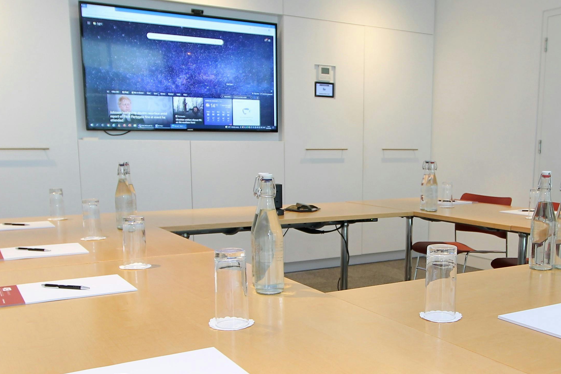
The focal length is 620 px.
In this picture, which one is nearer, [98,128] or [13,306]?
[13,306]

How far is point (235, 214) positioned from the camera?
399cm

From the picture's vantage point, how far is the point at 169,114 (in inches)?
216

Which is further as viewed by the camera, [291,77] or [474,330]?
[291,77]

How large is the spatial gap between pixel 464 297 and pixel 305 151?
443 cm

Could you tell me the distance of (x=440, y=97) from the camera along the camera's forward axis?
6638 millimetres

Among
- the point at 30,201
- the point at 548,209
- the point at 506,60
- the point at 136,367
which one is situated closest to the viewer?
the point at 136,367

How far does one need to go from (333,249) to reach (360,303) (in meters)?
4.58

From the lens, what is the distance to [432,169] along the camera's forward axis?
441 cm

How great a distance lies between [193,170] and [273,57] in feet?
4.22

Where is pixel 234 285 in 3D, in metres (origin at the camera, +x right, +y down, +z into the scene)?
(-0.10, 0.23, 1.45)

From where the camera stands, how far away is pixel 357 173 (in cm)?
634

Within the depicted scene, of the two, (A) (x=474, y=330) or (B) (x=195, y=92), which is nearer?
(A) (x=474, y=330)

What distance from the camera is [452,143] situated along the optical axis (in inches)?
255

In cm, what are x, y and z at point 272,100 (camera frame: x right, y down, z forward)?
(-5, -77, 591)

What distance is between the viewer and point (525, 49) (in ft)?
18.6

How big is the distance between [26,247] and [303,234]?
11.9ft

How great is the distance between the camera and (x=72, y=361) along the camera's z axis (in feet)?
3.99

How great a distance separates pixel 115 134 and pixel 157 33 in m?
0.91

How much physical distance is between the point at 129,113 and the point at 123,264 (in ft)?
10.9

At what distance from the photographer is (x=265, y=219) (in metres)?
1.75

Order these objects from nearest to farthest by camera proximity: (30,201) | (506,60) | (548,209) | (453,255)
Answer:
(453,255)
(548,209)
(30,201)
(506,60)

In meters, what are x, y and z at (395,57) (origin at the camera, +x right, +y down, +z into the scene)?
(1.21, -1.30, 6.50)
